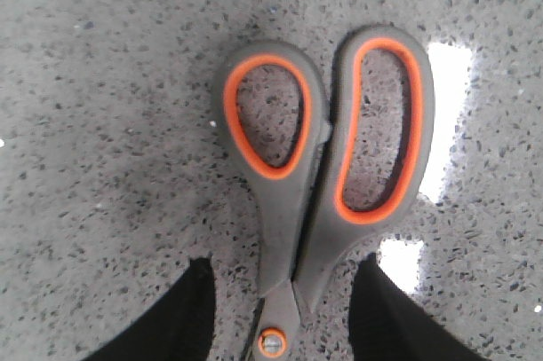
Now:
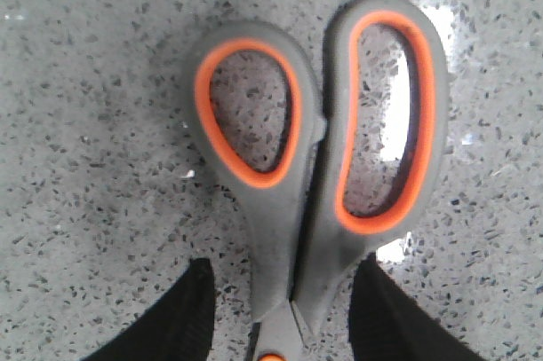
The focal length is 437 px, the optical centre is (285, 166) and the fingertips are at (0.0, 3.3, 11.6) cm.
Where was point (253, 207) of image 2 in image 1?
[265, 195]
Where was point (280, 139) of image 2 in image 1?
[292, 140]
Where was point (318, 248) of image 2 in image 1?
[318, 235]
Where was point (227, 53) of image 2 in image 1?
[253, 66]
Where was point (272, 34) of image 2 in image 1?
[291, 52]
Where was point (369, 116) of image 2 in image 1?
[368, 125]
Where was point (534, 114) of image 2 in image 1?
[510, 131]
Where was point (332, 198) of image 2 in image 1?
[332, 191]
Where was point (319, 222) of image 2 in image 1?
[320, 212]
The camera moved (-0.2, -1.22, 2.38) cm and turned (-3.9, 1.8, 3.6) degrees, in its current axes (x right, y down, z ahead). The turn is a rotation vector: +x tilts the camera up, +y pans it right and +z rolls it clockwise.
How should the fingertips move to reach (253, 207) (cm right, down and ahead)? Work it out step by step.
Same point in image 1: (265, 195)
Lens distortion: small
With the camera's turn undone = (265, 195) rotated by (3.9, -1.8, -3.6) degrees = (252, 167)
Disparity in y = 167 − 207 = -40 px
Pixels from centre = 167 − 166 = 1 px
Depth = (focal length × move down − pixels from centre × move ahead) ÷ disparity = (437 × (-1.22) − 1 × 2.38) ÷ (-40) = (-533.14 − 2.38) ÷ (-40) = -535.52 ÷ (-40) = 13.4 cm
Right of the camera = (x − centre x) × depth ÷ focal length = (253 − 285) × 13.4 ÷ 437 = -1.0 cm
Down from the camera = (y − centre y) × depth ÷ focal length = (207 − 166) × 13.4 ÷ 437 = 1.3 cm
Offset = (right, down, depth) − fingertips = (-1.0, 1.3, 13.4) − (0.0, 3.3, 11.6) = (-1.0, -2.0, 1.8) cm
Is that point where the fingertips would close? no
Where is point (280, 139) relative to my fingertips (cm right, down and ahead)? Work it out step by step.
Same point in image 1: (292, 140)
Lens distortion: small
With the camera's turn undone = (292, 140) rotated by (3.9, -1.8, -3.6) degrees = (276, 110)
Disparity in y = 110 − 139 = -29 px
Pixels from centre = 110 − 166 = -56 px
Depth = (focal length × move down − pixels from centre × move ahead) ÷ disparity = (437 × (-1.22) − (-56) × 2.38) ÷ (-29) = (-533.14 − (-133.28)) ÷ (-29) = -399.86 ÷ (-29) = 13.8 cm
Right of the camera = (x − centre x) × depth ÷ focal length = (280 − 285) × 13.8 ÷ 437 = -0.2 cm
Down from the camera = (y − centre y) × depth ÷ focal length = (139 − 166) × 13.8 ÷ 437 = -0.9 cm
Offset = (right, down, depth) − fingertips = (-0.2, -0.9, 13.8) − (0.0, 3.3, 11.6) = (-0.2, -4.2, 2.2) cm
Is that point where the fingertips would close? no
